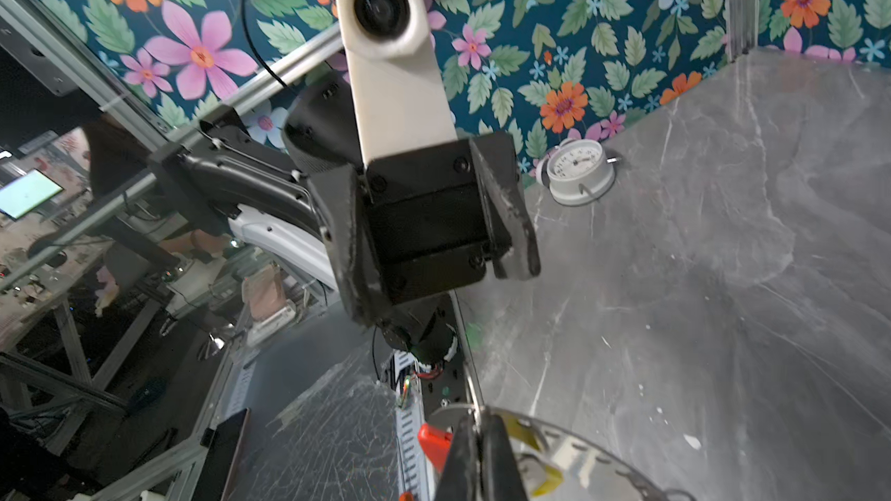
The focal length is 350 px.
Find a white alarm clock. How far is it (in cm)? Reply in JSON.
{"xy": [581, 173], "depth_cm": 60.0}
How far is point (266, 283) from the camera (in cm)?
83.2
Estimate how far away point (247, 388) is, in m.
0.694
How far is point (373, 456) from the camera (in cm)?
46.5
